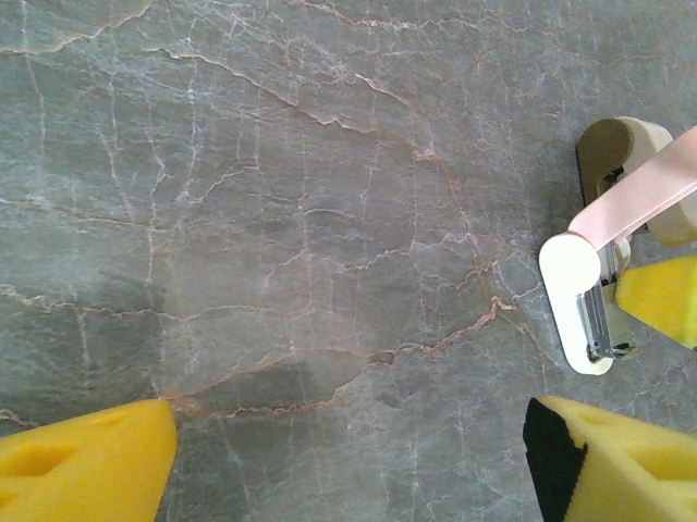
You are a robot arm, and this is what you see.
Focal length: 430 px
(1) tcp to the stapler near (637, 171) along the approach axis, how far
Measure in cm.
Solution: Still 8.6cm.
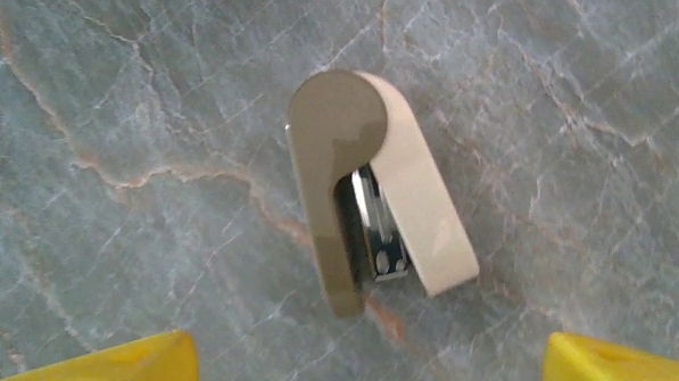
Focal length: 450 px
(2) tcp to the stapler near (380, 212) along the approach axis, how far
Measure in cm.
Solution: Still 3.6cm.
